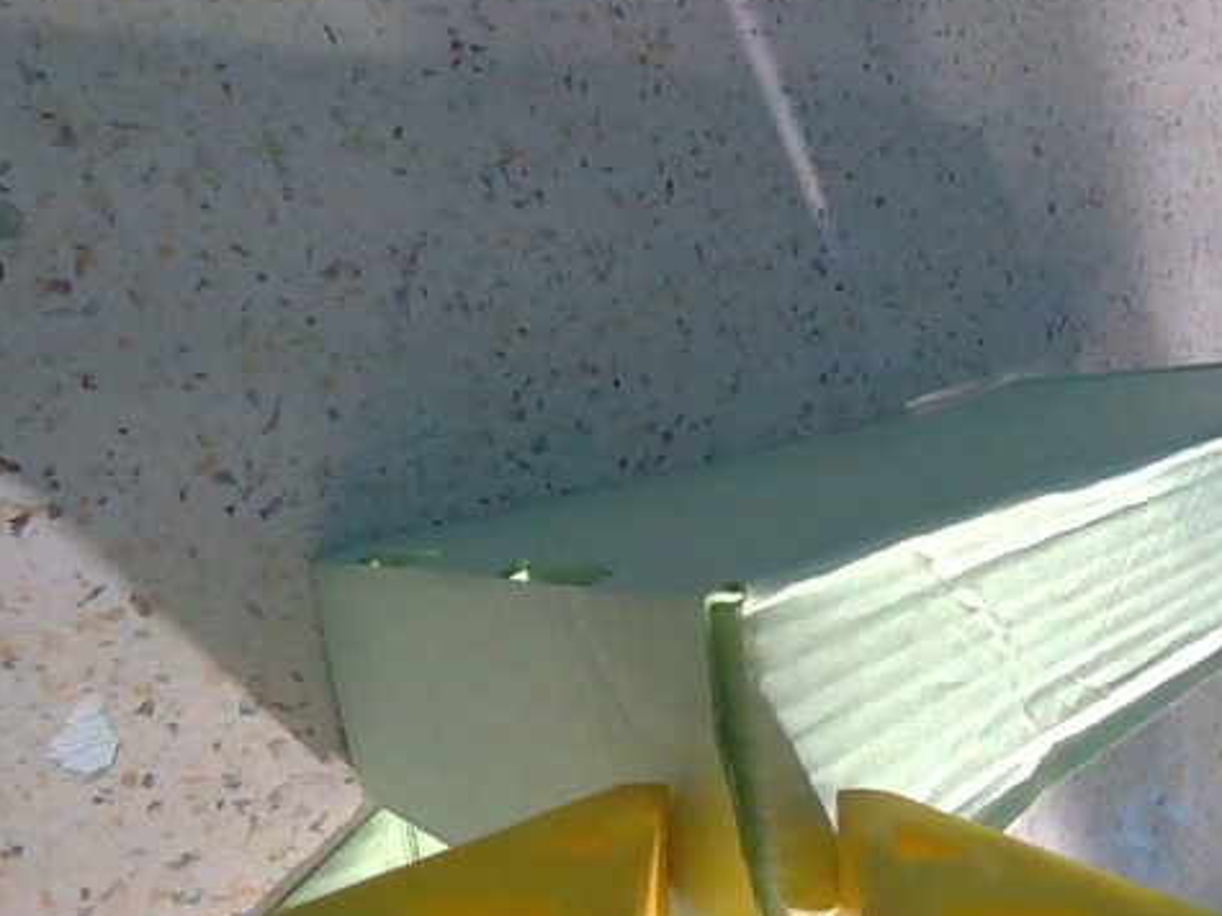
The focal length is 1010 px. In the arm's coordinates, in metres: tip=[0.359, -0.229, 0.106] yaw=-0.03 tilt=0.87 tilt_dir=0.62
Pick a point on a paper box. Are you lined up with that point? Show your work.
Paper box: at (1020, 603)
Going straight down, the gripper lands at: (749, 842)
Error right in the image ≈ 0.033 m
Error up in the image ≈ 0.021 m
Image right, in the arm's axes = (cos(yaw), sin(yaw)) = (cos(-0.03), sin(-0.03)) = (1.000, -0.030)
Image up, in the arm's axes = (-sin(yaw), cos(yaw)) = (0.030, 1.000)
Move = error right × image right + error up × image up = 0.033 × (1.000, -0.030) + 0.021 × (0.030, 1.000) = (0.034, 0.020) m
Goal = tip + move = (0.359, -0.229) + (0.034, 0.020) = (0.393, -0.209) m
Distance to move = √(0.034² + 0.020²) = 0.039 m
Lined up (within 0.02 m)? 0.039 ≥ 0.02, so no
